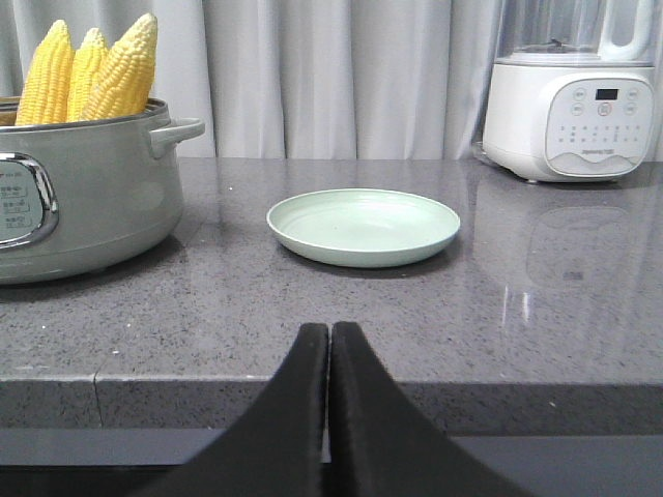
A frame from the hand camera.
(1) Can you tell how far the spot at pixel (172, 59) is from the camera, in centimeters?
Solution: 86.1 cm
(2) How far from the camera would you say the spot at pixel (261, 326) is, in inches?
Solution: 15.0 in
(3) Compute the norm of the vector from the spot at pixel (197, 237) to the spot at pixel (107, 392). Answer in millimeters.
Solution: 243 mm
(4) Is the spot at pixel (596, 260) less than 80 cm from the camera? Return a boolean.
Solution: true
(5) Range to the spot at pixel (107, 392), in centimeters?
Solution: 32.7 cm
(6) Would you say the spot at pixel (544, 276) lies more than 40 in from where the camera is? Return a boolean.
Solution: false
